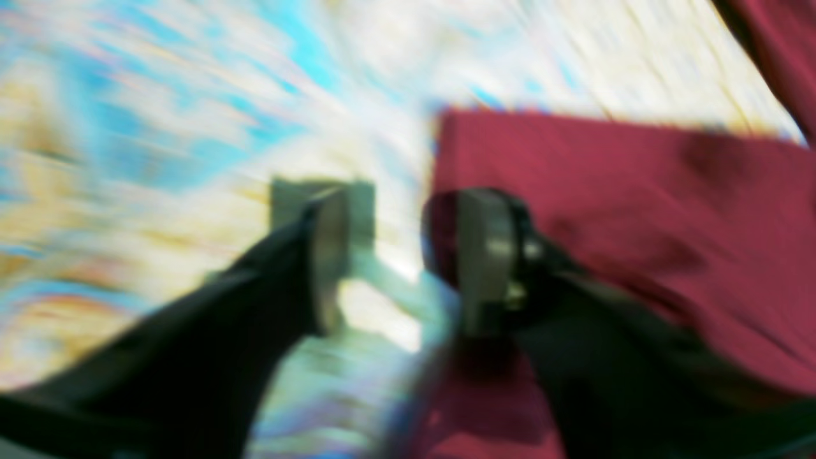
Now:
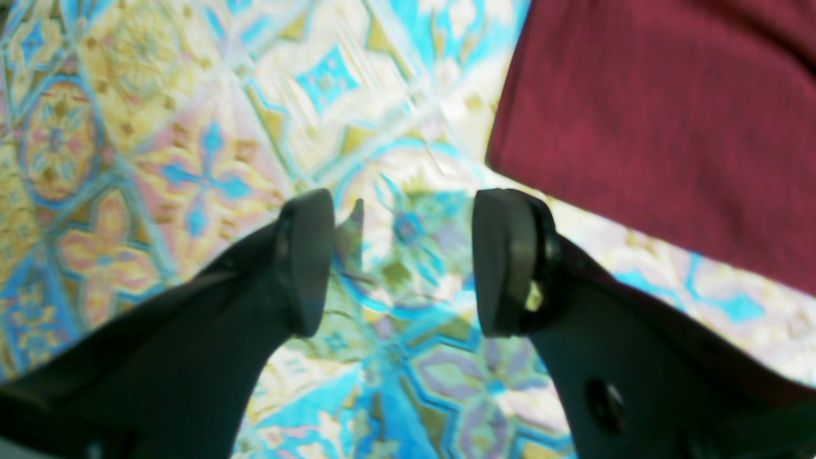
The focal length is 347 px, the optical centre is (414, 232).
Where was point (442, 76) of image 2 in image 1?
[149, 210]
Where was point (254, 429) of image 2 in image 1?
out of view
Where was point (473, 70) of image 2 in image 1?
[191, 208]
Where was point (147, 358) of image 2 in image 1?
on the gripper
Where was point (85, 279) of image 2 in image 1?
out of view
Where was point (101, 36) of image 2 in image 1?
out of view
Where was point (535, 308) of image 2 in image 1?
on the gripper
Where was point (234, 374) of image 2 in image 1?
on the gripper
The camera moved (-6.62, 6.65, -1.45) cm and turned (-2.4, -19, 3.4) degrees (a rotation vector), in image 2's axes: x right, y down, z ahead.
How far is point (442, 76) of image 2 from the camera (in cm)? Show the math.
Match in image 1: (149, 210)
Lens distortion: small
With the camera's turn undone = (149, 210) rotated by (2.4, 19, -3.4) degrees = (297, 210)
Shift in x = 297 - 442 = -145 px
Pixels from centre = 297 - 414 = -117 px
Depth = (focal length * move right - pixels from centre * move ahead) / shift = (347 * (-6.62) - (-117) * (-1.45)) / (-145) = (-2297.14 - 169.65) / (-145) = -2466.79 / (-145) = 17.0 cm
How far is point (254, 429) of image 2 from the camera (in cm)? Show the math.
Match in image 1: out of view, so can't triangulate
Depth ≈ 20.0 cm
